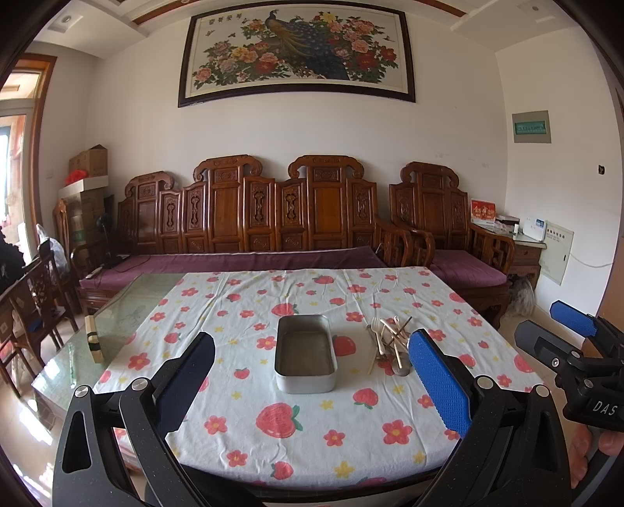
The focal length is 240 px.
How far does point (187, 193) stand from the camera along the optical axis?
155.6 centimetres

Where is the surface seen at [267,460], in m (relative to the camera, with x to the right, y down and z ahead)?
(-0.070, 0.310, 0.285)

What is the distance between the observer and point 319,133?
4.933 ft

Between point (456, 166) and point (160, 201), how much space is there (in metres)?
2.370

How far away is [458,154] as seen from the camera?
5.047 feet

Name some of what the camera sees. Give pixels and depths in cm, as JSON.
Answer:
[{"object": "floral tablecloth", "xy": [312, 440], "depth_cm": 32.5}]

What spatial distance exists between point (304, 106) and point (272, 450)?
71.58 inches

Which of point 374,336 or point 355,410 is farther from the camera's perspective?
point 374,336

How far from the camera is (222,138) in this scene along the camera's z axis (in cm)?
148.3

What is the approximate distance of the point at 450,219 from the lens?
161.9 cm

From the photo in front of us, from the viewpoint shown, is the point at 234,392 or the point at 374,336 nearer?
the point at 234,392

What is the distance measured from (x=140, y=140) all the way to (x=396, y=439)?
2340 millimetres

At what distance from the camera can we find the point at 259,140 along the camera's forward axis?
1.506m

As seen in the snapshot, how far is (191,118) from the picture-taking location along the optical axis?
1403 millimetres

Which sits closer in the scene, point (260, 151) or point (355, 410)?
point (355, 410)

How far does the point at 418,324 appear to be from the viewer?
2.073 feet

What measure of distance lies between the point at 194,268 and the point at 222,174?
0.705 metres

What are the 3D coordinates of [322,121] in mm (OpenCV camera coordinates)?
(77, -1018, 1472)
